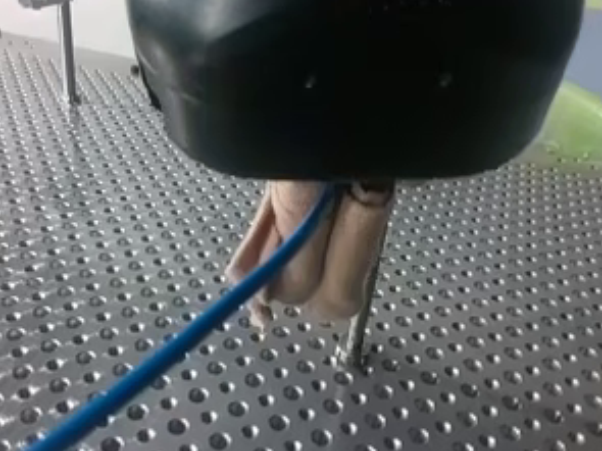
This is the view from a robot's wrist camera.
How far do you reckon the spot at pixel (198, 429) is from the spot at pixel (5, 39) in cm? No need to be exact. Format: JSON
Answer: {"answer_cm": 64}
Out of the spot at pixel (158, 278) and the spot at pixel (198, 429), which one is the farther away? Format: JSON
Answer: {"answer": "spot at pixel (158, 278)"}
Are the camera and the spot at pixel (211, 190) separated by more than 23 cm? Format: JSON
Answer: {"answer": true}
Camera distance of the spot at pixel (394, 366) in cm? No need to be exact. Format: JSON
Answer: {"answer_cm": 32}
Can you see whether the spot at pixel (76, 84) or the spot at pixel (5, 39) is farther from the camera? Format: JSON
Answer: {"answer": "spot at pixel (5, 39)"}
For this image, determine the depth of the spot at pixel (564, 409). Report lengths in cm. No need to be exact. Format: JSON
Answer: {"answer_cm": 30}
Can you estimate how far the spot at pixel (564, 409) is from the spot at pixel (394, 366) in cm? No need to be exact. Format: JSON
Answer: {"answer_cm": 8}
